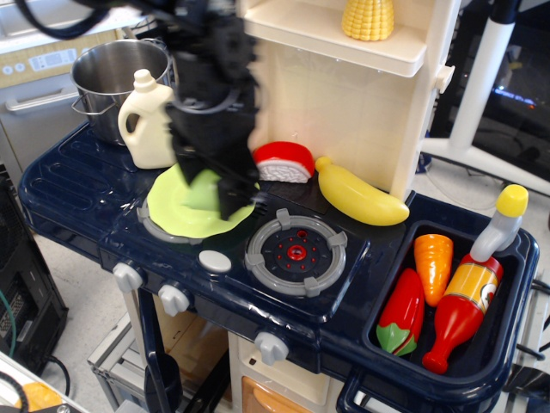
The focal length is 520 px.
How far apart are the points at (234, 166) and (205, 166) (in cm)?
7.9
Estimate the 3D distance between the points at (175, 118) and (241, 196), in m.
0.076
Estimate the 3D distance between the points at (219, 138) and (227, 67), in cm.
6.3
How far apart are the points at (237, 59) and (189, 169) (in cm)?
13.0
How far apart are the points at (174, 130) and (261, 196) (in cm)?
8.8
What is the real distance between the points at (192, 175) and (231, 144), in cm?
7.0
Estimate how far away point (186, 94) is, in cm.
33.2
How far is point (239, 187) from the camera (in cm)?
36.7
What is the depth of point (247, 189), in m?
0.369
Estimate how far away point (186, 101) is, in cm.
33.0
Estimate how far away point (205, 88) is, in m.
0.317
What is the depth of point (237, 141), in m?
0.372
